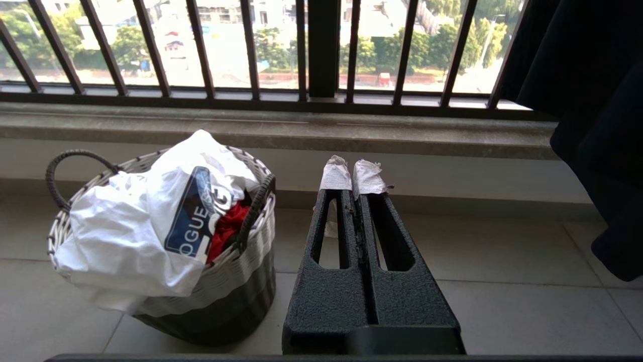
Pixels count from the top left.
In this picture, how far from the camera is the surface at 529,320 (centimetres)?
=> 76.7 cm
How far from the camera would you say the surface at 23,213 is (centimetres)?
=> 100.3 cm
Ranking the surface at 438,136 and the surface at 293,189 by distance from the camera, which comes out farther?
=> the surface at 293,189
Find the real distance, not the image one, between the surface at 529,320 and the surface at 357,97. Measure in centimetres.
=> 69.2 cm
